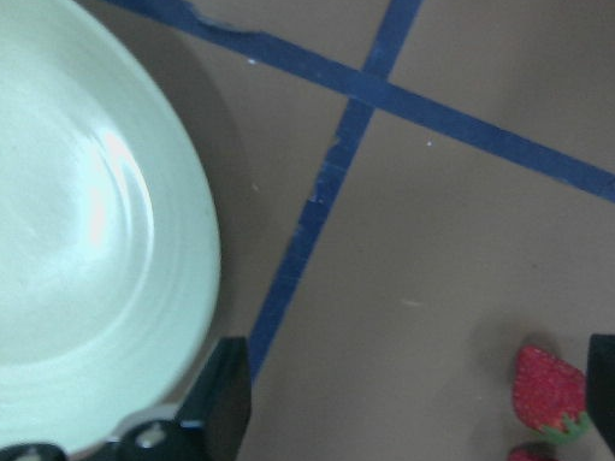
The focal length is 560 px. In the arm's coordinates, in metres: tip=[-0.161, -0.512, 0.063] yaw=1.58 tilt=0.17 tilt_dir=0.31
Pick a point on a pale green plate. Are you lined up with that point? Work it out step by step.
Pale green plate: pixel (99, 235)
Where the gripper would land: (400, 254)
Error right in the image: about -0.109 m
Error up in the image: about 0.015 m
Image right, in the arm's axes = (cos(yaw), sin(yaw)) = (cos(1.58), sin(1.58)) = (-0.009, 1.000)
Image up, in the arm's axes = (-sin(yaw), cos(yaw)) = (-1.000, -0.009)
Move = error right * image right + error up * image up = -0.109 * (-0.009, 1.000) + 0.015 * (-1.000, -0.009) = (-0.014, -0.109) m
New position = tip + move = (-0.161, -0.512) + (-0.014, -0.109) = (-0.175, -0.621) m
Distance to move = sqrt((-0.014)^2 + (-0.109)^2) = 0.110 m
Lined up (within 0.02 m)? 0.110 >= 0.02, so no
